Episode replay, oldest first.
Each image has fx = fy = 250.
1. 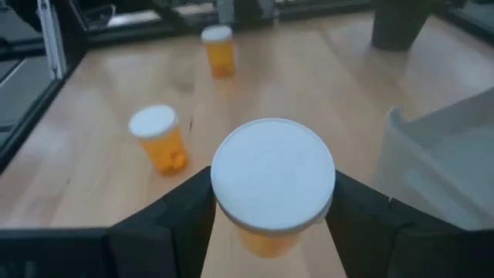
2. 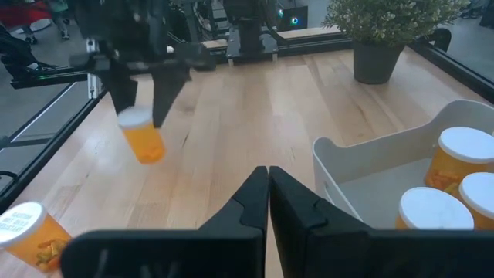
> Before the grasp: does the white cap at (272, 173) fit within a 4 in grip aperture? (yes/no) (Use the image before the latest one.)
yes
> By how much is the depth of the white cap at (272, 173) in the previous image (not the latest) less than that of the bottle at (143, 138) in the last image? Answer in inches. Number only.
8.6
